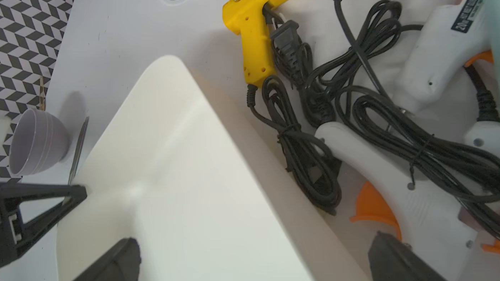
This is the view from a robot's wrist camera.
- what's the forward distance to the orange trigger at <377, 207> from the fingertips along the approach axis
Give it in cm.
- It's 6.5 cm.
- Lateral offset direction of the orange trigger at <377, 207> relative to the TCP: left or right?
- Looks like right.
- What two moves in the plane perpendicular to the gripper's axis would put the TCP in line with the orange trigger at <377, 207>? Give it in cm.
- Move 10.0 cm to the right and 5.3 cm down.
